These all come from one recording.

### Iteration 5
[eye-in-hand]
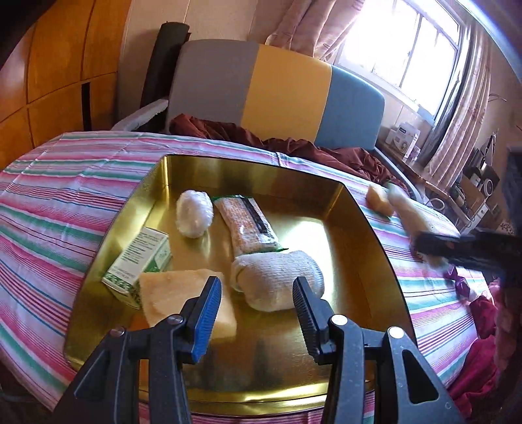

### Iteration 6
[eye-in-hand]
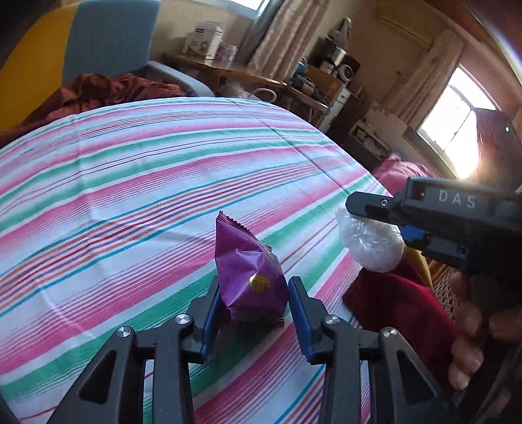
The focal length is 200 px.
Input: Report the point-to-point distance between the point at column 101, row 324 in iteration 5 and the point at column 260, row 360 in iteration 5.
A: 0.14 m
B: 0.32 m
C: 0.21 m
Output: A
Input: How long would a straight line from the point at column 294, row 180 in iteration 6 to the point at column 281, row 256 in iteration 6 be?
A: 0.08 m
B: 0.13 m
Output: B
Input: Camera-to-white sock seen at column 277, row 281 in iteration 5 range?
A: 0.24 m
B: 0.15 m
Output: B
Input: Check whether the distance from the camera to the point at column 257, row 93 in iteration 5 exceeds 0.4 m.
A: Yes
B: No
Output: A
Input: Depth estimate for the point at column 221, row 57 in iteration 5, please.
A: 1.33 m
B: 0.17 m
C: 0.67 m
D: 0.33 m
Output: C
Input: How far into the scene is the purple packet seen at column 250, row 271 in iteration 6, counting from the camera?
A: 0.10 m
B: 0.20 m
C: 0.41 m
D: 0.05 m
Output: A
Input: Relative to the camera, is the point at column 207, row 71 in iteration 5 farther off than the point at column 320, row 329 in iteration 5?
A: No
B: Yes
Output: B
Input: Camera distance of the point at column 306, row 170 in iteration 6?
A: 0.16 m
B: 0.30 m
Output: B
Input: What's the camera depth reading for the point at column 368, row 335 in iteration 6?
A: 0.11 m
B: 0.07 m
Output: B
